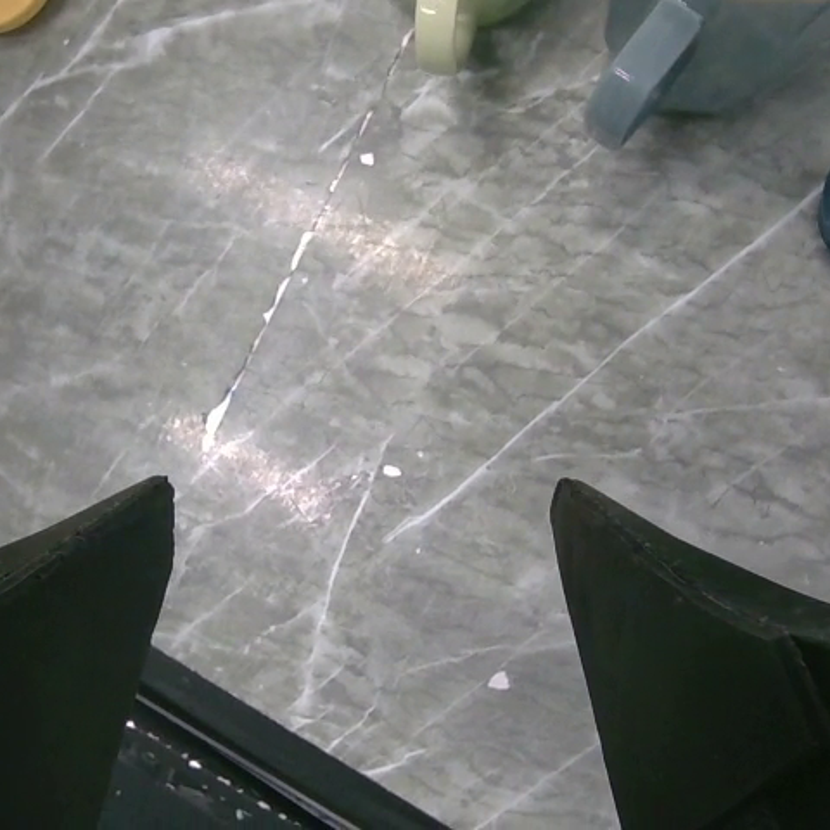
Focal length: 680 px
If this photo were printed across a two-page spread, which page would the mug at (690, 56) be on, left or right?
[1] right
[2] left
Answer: [1]
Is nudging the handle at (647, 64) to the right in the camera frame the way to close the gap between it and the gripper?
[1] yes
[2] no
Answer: [2]
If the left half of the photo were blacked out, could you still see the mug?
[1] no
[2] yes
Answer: [2]
